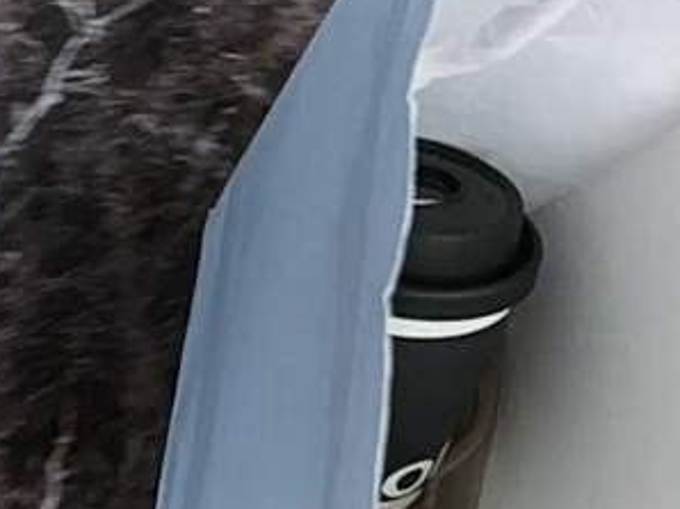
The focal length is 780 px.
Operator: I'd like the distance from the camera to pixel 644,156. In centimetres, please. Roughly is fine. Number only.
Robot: 24
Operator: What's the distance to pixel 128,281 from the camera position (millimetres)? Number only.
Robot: 360
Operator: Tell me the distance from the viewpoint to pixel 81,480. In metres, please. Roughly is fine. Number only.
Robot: 0.34
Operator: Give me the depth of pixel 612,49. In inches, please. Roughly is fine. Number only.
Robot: 8
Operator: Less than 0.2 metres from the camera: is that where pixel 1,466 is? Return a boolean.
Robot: False
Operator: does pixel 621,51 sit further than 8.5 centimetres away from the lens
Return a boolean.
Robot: True
